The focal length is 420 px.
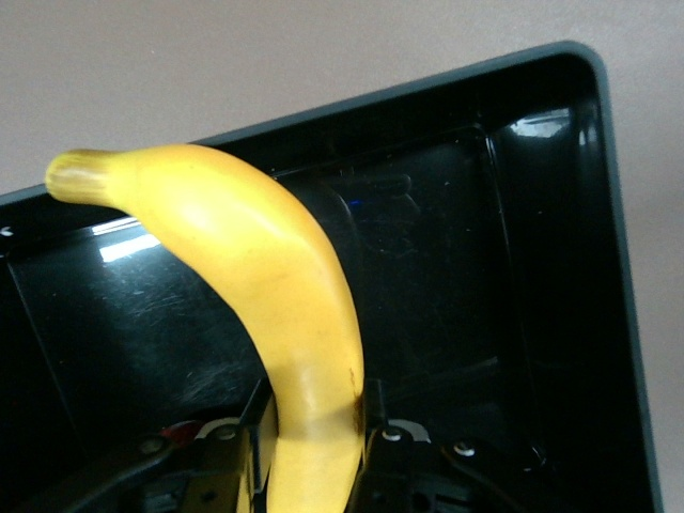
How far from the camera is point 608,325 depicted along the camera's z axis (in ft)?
0.510

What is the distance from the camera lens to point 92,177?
125mm

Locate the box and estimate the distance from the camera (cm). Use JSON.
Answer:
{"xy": [597, 214], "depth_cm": 14.5}

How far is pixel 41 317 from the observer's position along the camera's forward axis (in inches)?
10.28

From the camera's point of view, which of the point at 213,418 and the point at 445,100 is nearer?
the point at 445,100

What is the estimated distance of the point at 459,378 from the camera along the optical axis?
254mm

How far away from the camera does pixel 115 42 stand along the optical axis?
0.229 meters

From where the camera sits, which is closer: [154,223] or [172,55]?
[154,223]

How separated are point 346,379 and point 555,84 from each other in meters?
0.123

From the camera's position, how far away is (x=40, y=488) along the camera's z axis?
0.243 meters

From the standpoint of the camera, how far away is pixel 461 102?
16.7cm

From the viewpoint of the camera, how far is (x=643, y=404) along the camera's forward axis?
0.148m

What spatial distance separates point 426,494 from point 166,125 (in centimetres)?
22.7

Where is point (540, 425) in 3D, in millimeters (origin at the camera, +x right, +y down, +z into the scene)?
(122, 103, 256)

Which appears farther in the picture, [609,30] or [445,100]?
[609,30]

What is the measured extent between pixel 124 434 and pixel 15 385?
0.233ft

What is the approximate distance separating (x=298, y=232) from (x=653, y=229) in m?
0.217

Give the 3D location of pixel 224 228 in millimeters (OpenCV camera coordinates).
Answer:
(-34, -9, 118)
